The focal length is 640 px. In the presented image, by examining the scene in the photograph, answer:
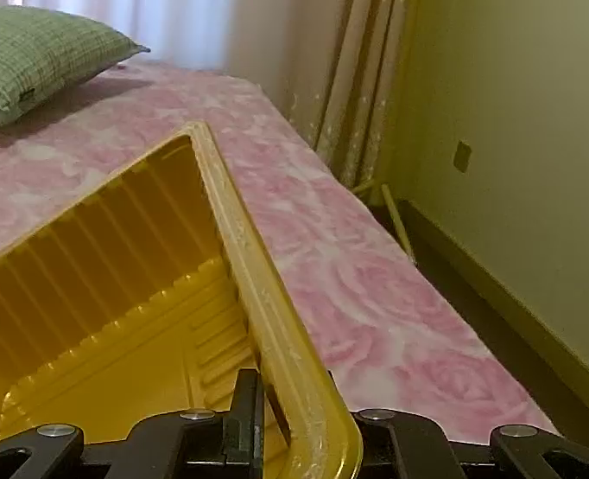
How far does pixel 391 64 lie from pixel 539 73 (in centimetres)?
54.9

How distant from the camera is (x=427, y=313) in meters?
0.51

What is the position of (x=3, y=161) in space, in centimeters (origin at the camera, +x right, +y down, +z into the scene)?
(-35.5, -9.5, 73.1)

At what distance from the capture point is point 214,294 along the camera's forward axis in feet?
0.96

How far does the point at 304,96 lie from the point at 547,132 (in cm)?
79.3

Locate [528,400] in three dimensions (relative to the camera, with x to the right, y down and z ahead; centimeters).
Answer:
(15.9, 11.0, 41.1)

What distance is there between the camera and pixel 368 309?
0.49 metres

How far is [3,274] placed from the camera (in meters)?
0.33

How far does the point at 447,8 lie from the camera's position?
2062 millimetres

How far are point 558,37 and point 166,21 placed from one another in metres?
1.13

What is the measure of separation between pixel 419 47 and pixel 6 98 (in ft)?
5.28

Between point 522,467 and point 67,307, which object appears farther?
point 67,307

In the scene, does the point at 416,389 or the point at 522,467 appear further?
the point at 416,389

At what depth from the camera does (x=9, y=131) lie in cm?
85.2

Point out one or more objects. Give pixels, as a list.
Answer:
- yellow tray (112,325)

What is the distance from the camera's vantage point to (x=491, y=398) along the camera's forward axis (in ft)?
1.34

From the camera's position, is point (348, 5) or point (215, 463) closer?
point (215, 463)

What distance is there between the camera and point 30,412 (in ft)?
0.94
